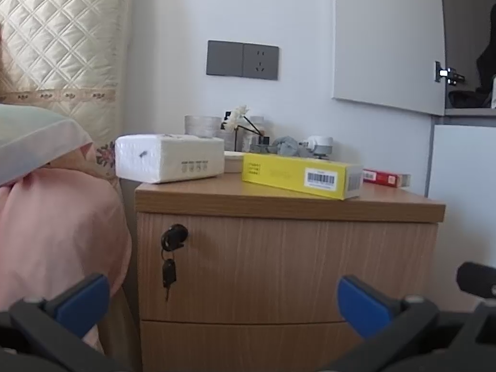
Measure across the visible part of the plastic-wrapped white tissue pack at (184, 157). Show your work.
Physical span ≈ 15.5 cm
Endpoints: (115, 159), (223, 156)
Span in pixels = √((223 - 115)² + (159 - 156)²) = 108 px
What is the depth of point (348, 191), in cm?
40.1
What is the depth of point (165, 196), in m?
0.388
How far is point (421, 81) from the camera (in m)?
0.826
